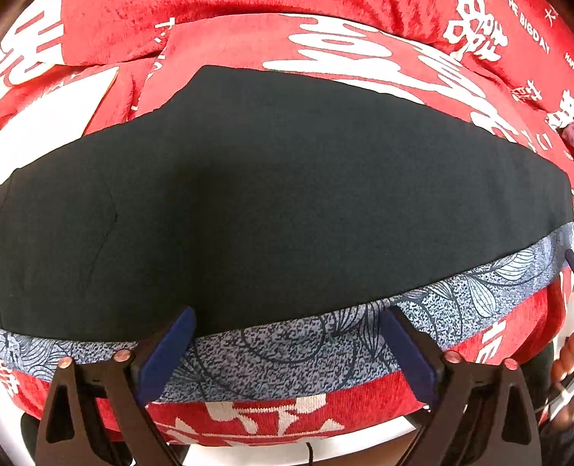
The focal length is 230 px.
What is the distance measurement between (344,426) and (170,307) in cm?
15.0

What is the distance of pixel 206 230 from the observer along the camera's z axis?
0.375ft

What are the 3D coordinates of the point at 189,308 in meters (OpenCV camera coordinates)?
(-0.045, 0.034, 0.097)

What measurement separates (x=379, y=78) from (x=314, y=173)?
0.552 feet

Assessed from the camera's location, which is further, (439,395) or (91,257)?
(91,257)

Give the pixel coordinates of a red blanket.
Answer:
(248,30)

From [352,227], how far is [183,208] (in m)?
0.089

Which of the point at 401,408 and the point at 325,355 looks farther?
the point at 401,408

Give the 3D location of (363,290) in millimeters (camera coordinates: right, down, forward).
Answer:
(37, 28, 108)

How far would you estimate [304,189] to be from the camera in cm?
12.0

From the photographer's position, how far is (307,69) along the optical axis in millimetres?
186

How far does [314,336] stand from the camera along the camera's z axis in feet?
0.331

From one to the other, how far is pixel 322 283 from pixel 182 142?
0.114 m

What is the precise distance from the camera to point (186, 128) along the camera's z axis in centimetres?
12.7

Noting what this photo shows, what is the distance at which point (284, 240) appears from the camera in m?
0.113

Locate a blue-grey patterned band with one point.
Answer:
(323, 342)

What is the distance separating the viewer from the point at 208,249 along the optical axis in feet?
0.367

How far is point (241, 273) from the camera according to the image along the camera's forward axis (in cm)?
10.9

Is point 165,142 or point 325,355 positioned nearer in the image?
point 325,355
